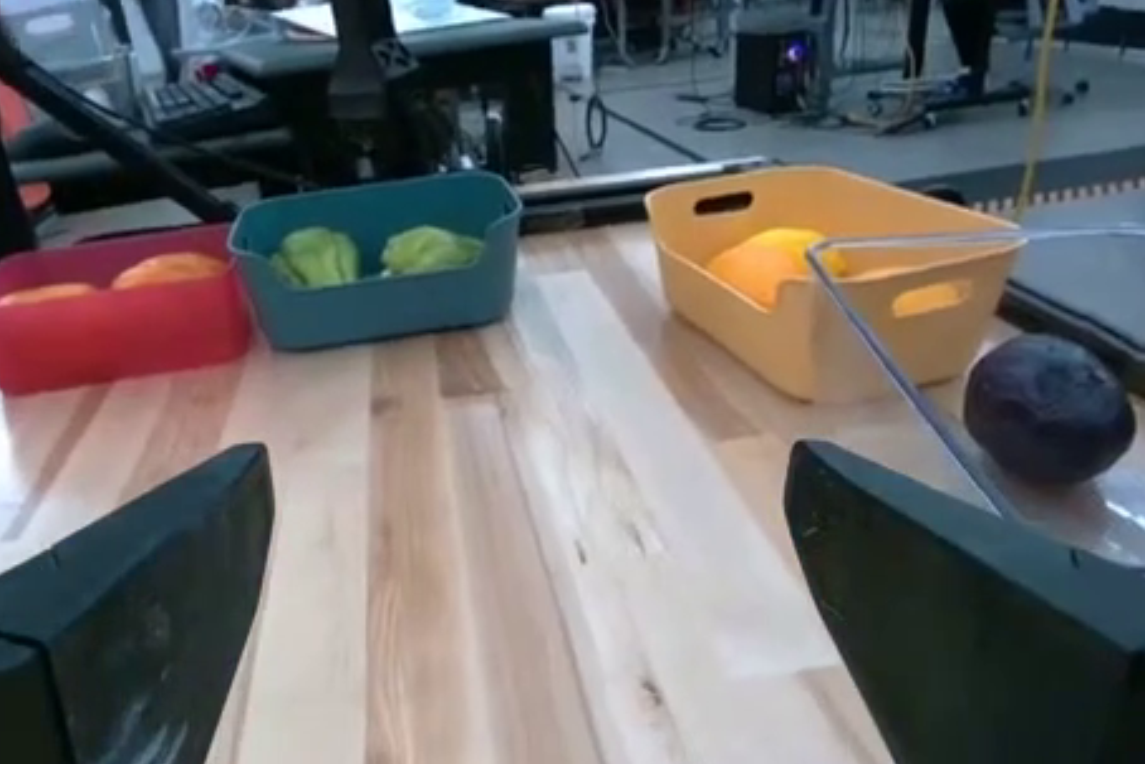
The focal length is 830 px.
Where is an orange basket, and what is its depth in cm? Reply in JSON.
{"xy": [793, 339], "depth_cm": 43.3}
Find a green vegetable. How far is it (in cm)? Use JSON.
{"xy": [319, 260], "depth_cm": 60.0}
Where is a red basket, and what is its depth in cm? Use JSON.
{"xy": [150, 329], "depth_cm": 55.3}
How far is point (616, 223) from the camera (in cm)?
76.9
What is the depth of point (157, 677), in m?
0.07
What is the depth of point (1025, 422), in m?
0.34
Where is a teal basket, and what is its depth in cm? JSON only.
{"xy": [379, 308], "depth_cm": 56.3}
